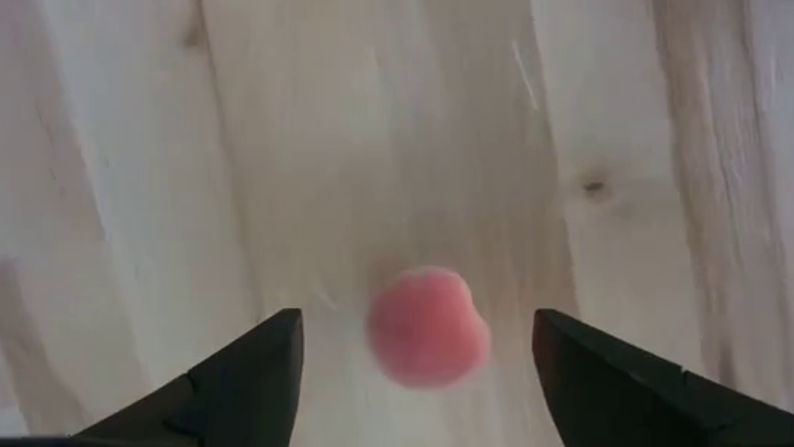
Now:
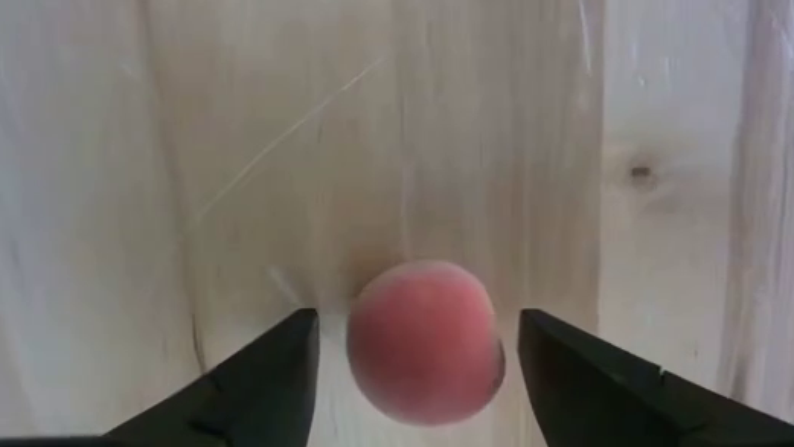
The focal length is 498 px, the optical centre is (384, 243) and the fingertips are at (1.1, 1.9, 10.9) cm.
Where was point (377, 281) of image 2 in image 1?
[386, 284]
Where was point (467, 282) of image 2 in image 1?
[453, 279]
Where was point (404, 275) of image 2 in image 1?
[404, 278]
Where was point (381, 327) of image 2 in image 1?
[387, 317]
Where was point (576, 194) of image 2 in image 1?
[542, 209]
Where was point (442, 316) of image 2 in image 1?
[432, 306]
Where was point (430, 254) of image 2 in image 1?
[428, 262]
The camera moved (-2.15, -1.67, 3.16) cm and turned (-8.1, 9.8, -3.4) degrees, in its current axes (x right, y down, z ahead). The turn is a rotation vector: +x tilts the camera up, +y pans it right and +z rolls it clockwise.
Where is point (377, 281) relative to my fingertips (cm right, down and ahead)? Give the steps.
In image 1: (386, 284)
Lens distortion: small
Corrected for the turn = (386, 284) rotated by (8.1, -9.8, 3.4) degrees = (300, 211)
Parallax in x = 300 − 377 = -77 px
Pixels from centre = 300 − 384 = -84 px
Depth = (focal length × move right − pixels from centre × move ahead) / parallax = (498 × (-2.15) − (-84) × 3.16) / (-77) = (-1070.7 − (-265.44)) / (-77) = -805.26 / (-77) = 10.5 cm
Right of the camera = (x − centre x) × depth / focal length = (377 − 384) × 10.5 / 498 = -0.1 cm
Down from the camera = (y − centre y) × depth / focal length = (281 − 243) × 10.5 / 498 = 0.8 cm
Offset = (right, down, depth) − fingertips = (-0.1, 0.8, 10.5) − (1.1, 1.9, 10.9) = (-1.2, -1.1, -0.4) cm
Would the fingertips close on that exact spot? maybe
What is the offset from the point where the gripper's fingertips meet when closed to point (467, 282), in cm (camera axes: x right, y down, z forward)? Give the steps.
In image 1: (453, 279)
Lens distortion: small
Corrected for the turn = (453, 279) rotated by (8.1, -9.8, 3.4) degrees = (367, 210)
Parallax in x = 367 − 467 = -100 px
Pixels from centre = 367 − 384 = -17 px
Depth = (focal length × move right − pixels from centre × move ahead) / parallax = (498 × (-2.15) − (-17) × 3.16) / (-100) = (-1070.7 − (-53.72)) / (-100) = -1016.98 / (-100) = 10.2 cm
Right of the camera = (x − centre x) × depth / focal length = (467 − 384) × 10.2 / 498 = 1.7 cm
Down from the camera = (y − centre y) × depth / focal length = (282 − 243) × 10.2 / 498 = 0.8 cm
Offset = (right, down, depth) − fingertips = (1.7, 0.8, 10.2) − (1.1, 1.9, 10.9) = (0.6, -1.1, -0.7) cm
Would the fingertips close on that exact spot? maybe
